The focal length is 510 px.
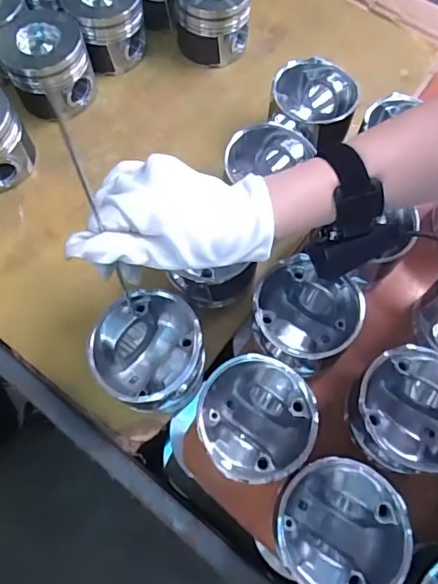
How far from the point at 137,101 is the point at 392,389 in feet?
1.458

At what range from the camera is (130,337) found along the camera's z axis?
0.468 meters

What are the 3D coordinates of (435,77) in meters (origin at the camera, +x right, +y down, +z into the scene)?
(0.290, -0.292, 0.638)

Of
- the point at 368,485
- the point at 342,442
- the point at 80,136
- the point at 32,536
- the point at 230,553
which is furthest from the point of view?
the point at 32,536

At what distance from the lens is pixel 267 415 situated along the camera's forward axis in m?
0.461

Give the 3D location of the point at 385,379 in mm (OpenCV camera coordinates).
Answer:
(148, 72, 457)

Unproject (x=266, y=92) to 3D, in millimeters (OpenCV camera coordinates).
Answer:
(63, -266, 631)

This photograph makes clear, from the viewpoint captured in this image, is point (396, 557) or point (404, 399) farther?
point (404, 399)

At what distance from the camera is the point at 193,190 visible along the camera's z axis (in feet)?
1.162

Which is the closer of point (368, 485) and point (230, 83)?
point (368, 485)

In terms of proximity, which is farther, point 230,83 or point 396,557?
point 230,83

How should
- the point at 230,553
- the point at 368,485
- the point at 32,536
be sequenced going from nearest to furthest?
the point at 368,485
the point at 230,553
the point at 32,536

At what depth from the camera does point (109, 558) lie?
1.089 m

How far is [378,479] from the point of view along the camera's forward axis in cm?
39.5

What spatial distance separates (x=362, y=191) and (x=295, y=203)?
4.9 cm

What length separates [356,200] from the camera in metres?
0.356

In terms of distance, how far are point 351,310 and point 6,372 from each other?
33.1cm

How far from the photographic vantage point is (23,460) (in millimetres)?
1082

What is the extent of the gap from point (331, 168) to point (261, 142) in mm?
181

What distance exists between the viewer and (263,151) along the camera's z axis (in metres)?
0.523

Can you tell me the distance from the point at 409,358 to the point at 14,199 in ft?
1.455

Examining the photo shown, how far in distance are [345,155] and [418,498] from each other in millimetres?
316

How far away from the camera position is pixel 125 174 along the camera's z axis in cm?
36.6
